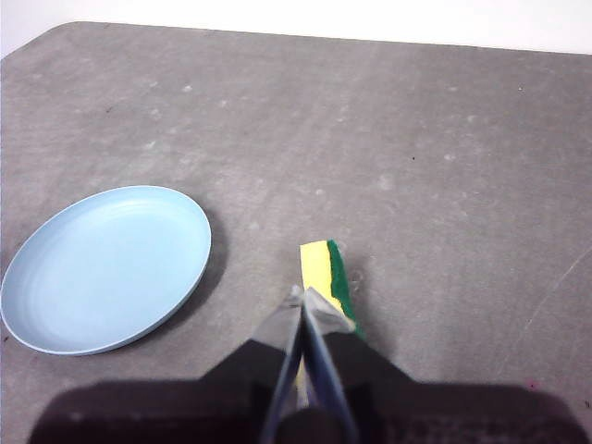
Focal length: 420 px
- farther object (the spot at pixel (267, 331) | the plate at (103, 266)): plate at (103, 266)
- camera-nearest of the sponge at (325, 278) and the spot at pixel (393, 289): sponge at (325, 278)
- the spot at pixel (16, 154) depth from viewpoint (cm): 58.1
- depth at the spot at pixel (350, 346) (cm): 9.3
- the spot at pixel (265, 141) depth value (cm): 55.0
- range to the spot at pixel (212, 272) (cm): 41.6
